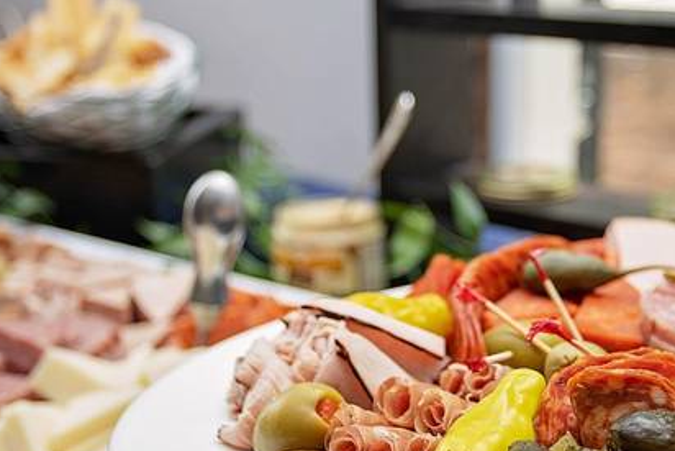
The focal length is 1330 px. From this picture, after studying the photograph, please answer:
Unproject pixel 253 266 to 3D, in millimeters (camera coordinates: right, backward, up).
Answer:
(-108, -1771, -53)

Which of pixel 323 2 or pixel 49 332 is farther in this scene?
pixel 323 2

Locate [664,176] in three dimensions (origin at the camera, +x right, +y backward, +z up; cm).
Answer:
(73, -291, 11)

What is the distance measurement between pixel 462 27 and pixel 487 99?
3.66 feet

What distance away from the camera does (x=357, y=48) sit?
3.19m

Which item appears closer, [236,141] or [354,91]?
[236,141]

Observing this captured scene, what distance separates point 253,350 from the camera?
858mm

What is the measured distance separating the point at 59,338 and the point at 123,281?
0.69ft

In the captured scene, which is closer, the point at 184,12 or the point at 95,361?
the point at 95,361

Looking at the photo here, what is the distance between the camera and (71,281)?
63.4 inches

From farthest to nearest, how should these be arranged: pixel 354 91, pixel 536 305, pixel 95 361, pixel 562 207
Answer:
pixel 354 91
pixel 562 207
pixel 95 361
pixel 536 305

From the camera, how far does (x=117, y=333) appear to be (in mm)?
1429

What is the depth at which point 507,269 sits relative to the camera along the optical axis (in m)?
0.94

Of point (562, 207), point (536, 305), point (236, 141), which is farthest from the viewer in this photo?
point (236, 141)

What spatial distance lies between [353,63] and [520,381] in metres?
2.52

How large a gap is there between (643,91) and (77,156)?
1374 mm

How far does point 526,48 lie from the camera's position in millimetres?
2952

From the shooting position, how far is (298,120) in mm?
3386

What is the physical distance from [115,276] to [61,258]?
0.65ft

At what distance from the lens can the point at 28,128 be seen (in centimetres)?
206

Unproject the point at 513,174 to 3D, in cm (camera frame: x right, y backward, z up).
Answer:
(25, -188, 7)

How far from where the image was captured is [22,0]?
4265mm

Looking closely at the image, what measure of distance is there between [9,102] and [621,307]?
4.53 ft
